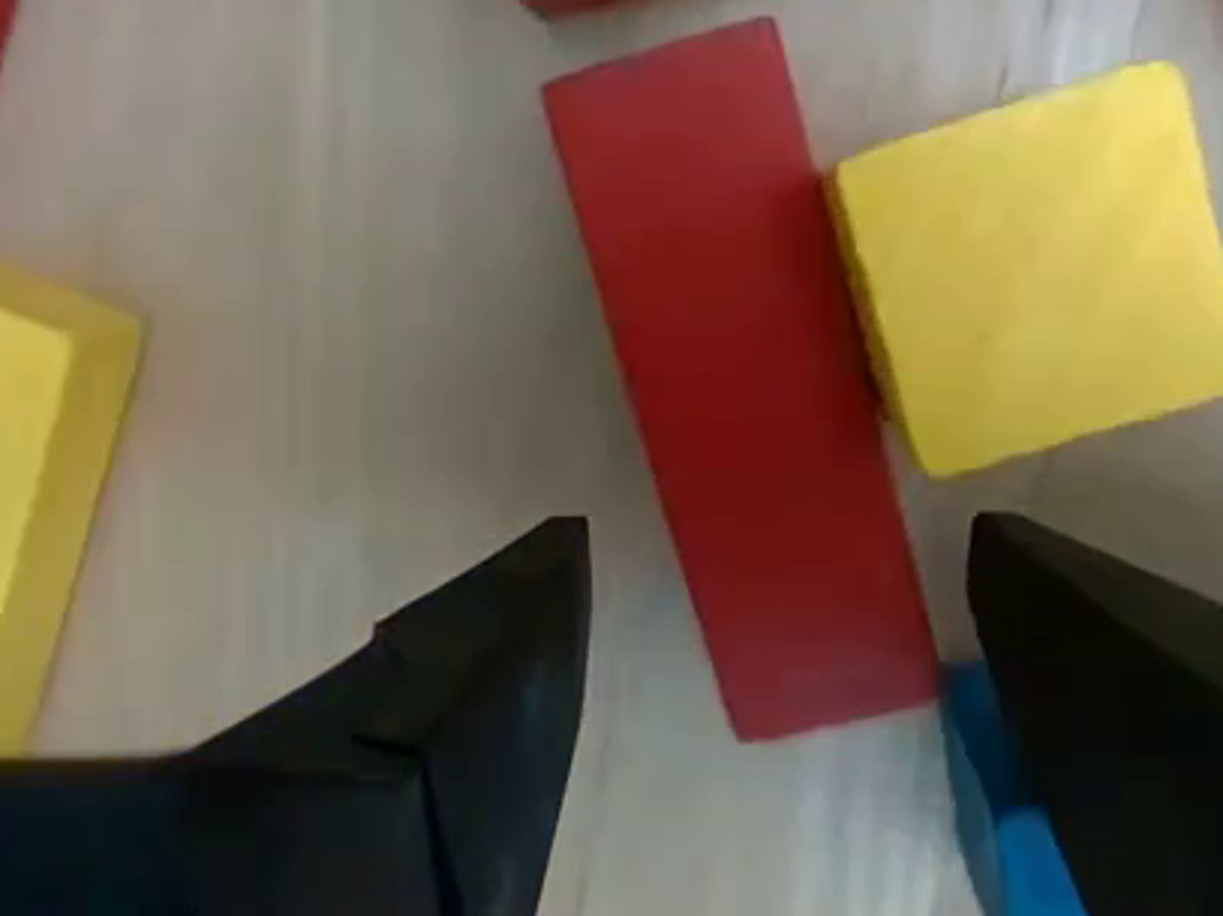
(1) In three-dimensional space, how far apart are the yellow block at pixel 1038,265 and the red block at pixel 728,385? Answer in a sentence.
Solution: The red block at pixel 728,385 lies at a distance from the yellow block at pixel 1038,265 of about 3.6 cm.
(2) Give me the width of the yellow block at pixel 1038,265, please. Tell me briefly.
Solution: The yellow block at pixel 1038,265 measures 3.1 cm across.
